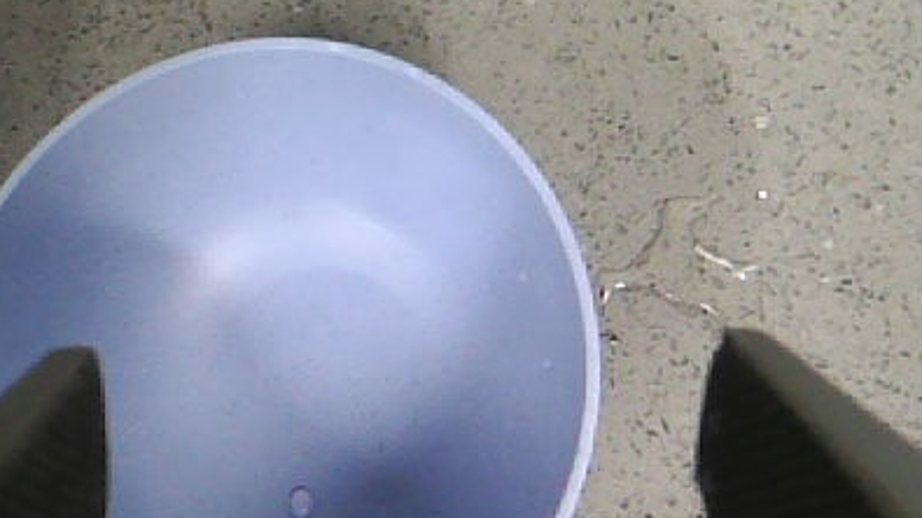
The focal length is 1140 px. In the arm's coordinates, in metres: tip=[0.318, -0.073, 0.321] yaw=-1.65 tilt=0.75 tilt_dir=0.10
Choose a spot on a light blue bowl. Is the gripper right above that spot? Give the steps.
Light blue bowl: at (318, 269)
Where the gripper would land: (526, 495)
Offset right in the picture ≈ -0.056 m
Offset up in the picture ≈ 0.064 m
Picture right, in the arm's axes = (cos(yaw), sin(yaw)) = (cos(-1.65), sin(-1.65)) = (-0.079, -0.997)
Picture up, in the arm's axes = (-sin(yaw), cos(yaw)) = (0.997, -0.079)
Move = offset right × picture right + offset up × picture up = -0.056 × (-0.079, -0.997) + 0.064 × (0.997, -0.079) = (0.068, 0.051) m
Target = tip + move = (0.318, -0.073) + (0.068, 0.051) = (0.386, -0.022) m
Length of the move = √(0.068² + 0.051²) = 0.085 m
Lined up (within 0.02 m)? 0.085 ≥ 0.02, so no
